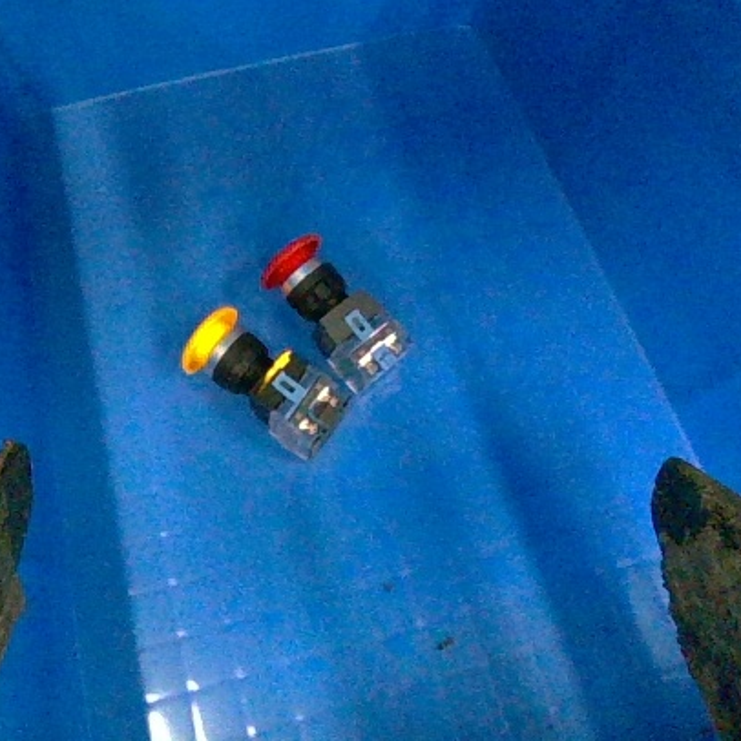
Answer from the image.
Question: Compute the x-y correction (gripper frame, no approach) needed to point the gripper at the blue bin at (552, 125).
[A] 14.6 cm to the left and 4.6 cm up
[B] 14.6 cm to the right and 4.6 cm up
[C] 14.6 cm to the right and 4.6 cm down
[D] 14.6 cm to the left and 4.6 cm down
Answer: [C]

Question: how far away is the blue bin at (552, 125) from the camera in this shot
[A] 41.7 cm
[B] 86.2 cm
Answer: [A]

